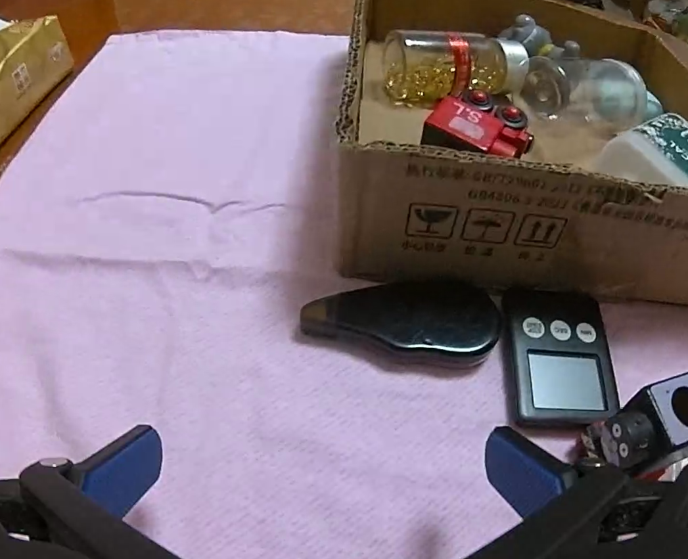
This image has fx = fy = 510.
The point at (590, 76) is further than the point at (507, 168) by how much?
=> 95mm
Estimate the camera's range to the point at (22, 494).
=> 77mm
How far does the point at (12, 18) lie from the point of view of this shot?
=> 474mm
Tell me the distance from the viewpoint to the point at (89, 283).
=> 224mm
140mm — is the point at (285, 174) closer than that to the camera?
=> nope
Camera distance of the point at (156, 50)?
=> 380mm
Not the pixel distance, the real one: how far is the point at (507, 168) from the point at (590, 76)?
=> 161mm
